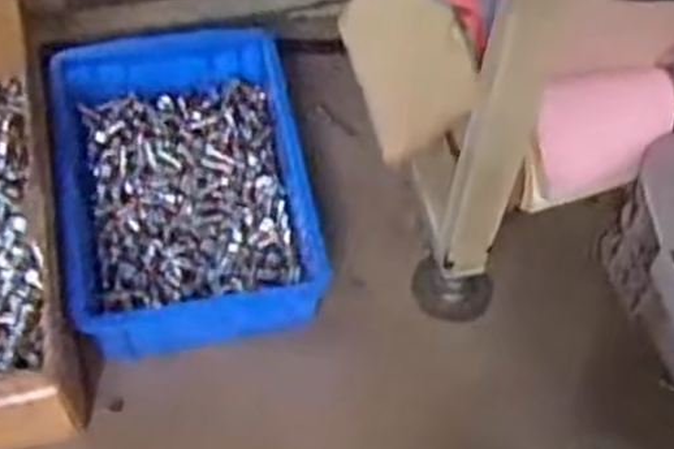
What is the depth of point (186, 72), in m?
0.766
